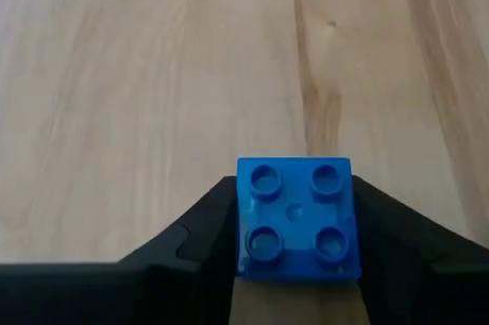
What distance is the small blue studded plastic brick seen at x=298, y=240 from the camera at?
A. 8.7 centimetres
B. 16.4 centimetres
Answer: A
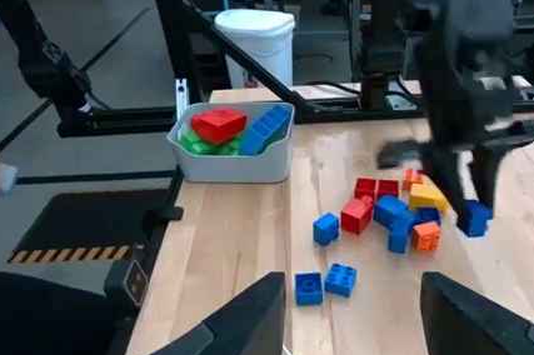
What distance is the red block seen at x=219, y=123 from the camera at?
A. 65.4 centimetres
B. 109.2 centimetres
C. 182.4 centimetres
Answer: A
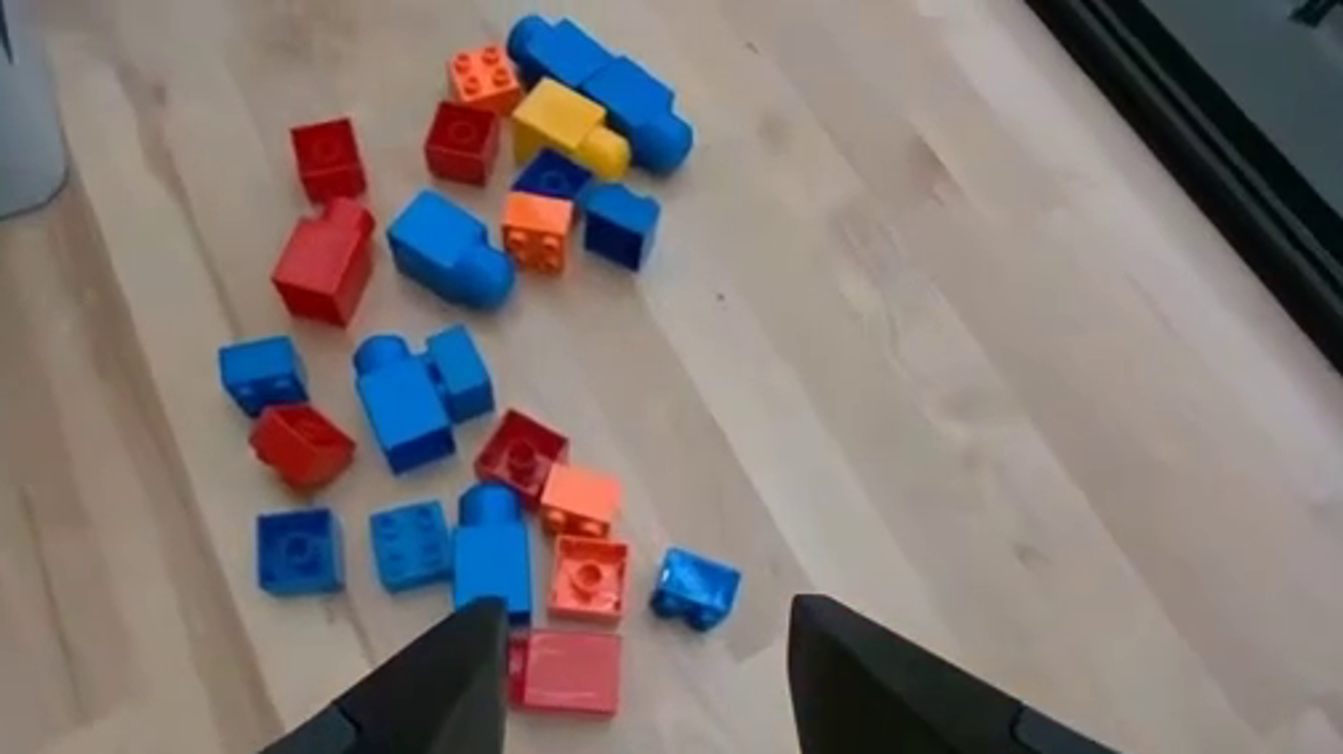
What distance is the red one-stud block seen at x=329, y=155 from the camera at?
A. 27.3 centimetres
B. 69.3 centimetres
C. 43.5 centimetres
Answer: C
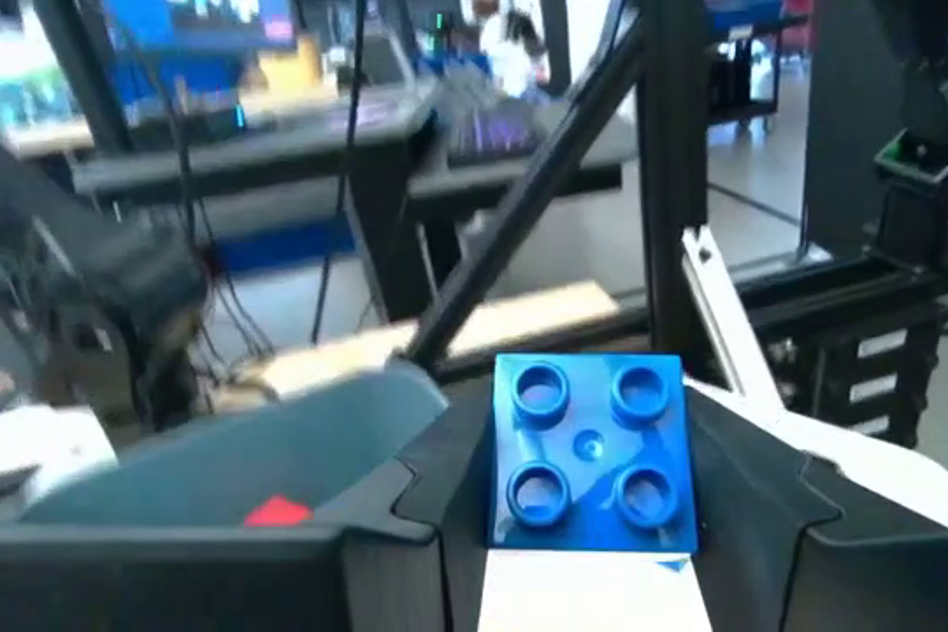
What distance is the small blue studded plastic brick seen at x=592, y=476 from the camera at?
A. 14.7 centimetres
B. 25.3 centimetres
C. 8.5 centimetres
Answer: C
